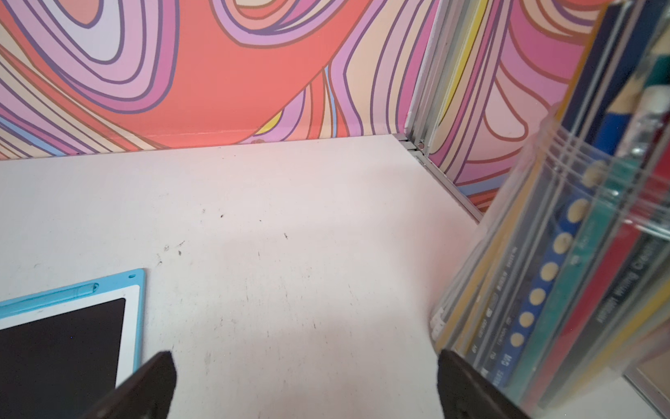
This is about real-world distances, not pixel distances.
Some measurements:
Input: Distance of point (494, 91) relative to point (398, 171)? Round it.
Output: approx. 14 centimeters
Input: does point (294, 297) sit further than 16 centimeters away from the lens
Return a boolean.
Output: true
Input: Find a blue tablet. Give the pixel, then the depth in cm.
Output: (28, 347), 16 centimeters
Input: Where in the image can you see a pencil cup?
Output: (587, 262)
